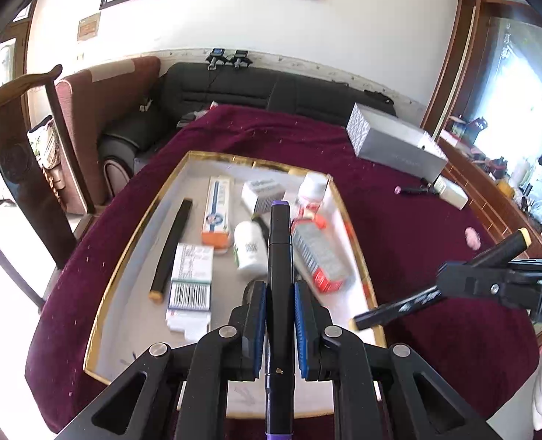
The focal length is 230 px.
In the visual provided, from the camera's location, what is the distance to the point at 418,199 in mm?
462

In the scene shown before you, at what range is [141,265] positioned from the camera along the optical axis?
197 millimetres

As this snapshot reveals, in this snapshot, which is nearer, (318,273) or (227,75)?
(318,273)

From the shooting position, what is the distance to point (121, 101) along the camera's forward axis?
3.382ft

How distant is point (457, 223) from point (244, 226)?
53.3 centimetres

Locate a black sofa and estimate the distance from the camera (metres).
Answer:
(240, 88), 1.327 metres

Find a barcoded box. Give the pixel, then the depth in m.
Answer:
(191,276), 0.171 m

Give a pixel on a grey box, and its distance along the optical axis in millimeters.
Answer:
[397, 140], 493 millimeters

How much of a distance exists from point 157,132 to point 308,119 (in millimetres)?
955

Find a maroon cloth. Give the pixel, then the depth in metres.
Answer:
(405,240), 0.330 metres

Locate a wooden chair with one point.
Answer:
(22, 129)

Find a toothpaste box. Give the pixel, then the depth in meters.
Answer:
(218,210), 0.260 meters

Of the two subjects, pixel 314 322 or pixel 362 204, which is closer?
pixel 314 322

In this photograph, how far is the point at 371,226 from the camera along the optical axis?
337mm

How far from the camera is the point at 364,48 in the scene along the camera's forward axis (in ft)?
4.143

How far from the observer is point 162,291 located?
17.9cm

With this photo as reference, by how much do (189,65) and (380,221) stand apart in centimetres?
163.8

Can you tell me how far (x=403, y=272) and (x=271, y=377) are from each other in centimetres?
27.0

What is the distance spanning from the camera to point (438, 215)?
0.432 meters

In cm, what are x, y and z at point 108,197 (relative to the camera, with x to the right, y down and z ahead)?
(-107.1, -16.3, 120.7)

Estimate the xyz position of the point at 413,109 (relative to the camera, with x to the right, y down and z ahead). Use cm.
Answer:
(124.4, -100.1, 153.2)

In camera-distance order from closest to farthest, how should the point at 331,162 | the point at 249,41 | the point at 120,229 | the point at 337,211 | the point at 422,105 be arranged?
the point at 120,229 → the point at 337,211 → the point at 331,162 → the point at 249,41 → the point at 422,105

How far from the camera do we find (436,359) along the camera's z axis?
174 millimetres
